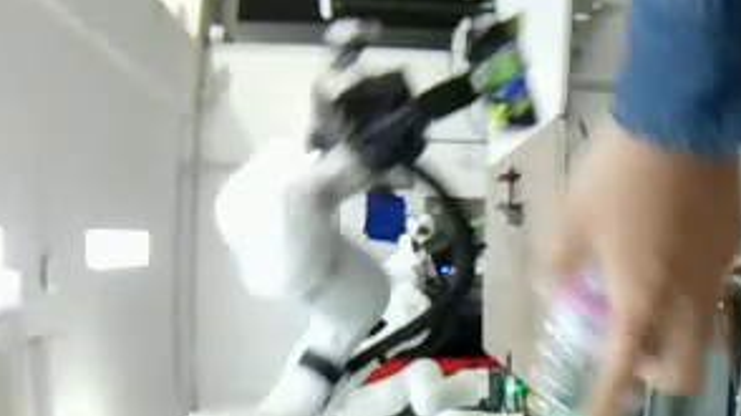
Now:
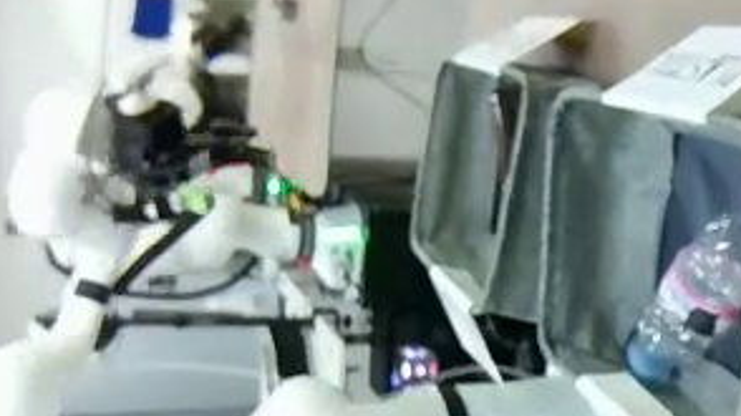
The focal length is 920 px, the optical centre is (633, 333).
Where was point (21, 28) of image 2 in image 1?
hidden
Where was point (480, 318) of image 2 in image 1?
out of view
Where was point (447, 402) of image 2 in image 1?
out of view
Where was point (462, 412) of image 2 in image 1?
out of view
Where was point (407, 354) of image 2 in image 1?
out of view
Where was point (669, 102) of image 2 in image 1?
out of view
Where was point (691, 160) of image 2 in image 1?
out of view
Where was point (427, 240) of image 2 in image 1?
out of view
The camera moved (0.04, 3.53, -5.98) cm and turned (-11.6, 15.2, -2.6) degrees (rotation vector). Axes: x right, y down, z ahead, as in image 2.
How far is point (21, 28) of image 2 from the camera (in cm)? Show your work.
Match in image 1: hidden, so can't triangulate
Depth by eye ≈ 455.0 cm
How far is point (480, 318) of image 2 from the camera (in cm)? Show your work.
Match in image 1: out of view, so can't triangulate
Depth by eye ≈ 84.1 cm
